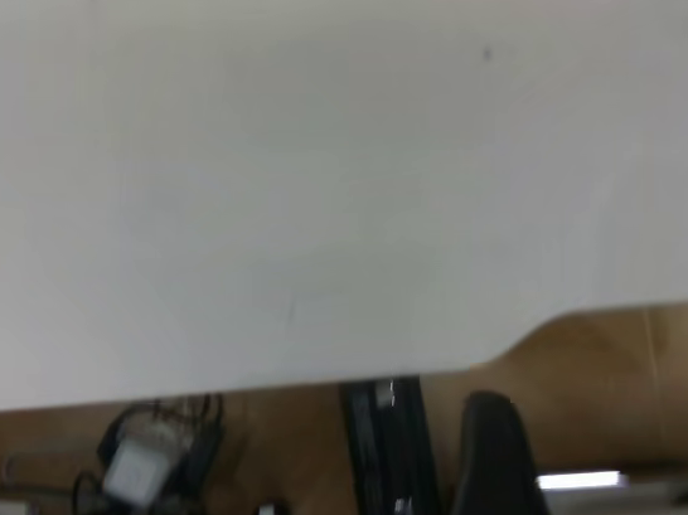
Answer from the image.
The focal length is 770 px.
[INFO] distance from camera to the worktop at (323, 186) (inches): 16.1
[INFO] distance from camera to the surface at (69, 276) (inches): 16.1
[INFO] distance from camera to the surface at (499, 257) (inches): 15.8
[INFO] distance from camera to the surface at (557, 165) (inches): 16.0
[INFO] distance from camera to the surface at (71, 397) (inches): 15.8
